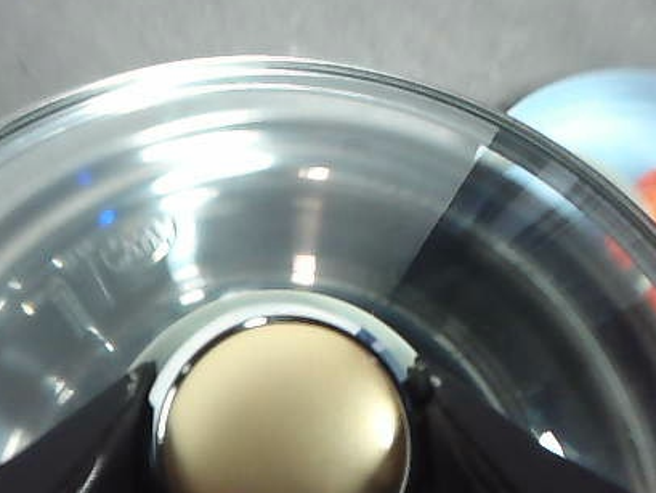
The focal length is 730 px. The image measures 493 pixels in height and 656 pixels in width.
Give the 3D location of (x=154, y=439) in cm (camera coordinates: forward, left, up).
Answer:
(11.3, 2.7, -3.0)

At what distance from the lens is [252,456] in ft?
0.340

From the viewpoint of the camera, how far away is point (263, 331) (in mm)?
109

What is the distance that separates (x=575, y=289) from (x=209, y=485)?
114mm

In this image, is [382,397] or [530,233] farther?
[530,233]

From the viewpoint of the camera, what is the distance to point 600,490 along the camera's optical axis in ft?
0.288

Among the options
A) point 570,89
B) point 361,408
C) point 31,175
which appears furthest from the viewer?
point 570,89

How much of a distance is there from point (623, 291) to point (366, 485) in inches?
3.99

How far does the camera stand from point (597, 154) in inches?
15.96

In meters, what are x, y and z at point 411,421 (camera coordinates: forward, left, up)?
(0.116, -0.013, -0.027)

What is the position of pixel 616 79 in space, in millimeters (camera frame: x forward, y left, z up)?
(407, -156, 91)

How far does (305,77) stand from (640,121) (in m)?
0.292

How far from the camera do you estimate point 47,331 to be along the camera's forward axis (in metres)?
0.183

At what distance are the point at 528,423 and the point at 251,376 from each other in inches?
4.24

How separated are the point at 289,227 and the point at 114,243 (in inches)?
1.82

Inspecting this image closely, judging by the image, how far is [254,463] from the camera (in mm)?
103

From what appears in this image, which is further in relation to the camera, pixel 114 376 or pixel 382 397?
pixel 114 376

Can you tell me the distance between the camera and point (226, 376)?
107 millimetres

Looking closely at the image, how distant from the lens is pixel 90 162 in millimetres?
176

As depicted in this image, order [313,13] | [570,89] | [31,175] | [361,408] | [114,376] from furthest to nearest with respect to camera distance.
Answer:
[313,13] → [570,89] → [114,376] → [31,175] → [361,408]

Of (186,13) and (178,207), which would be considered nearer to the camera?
(178,207)

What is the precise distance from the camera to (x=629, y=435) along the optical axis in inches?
7.10

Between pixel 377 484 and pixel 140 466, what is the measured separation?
3.6cm
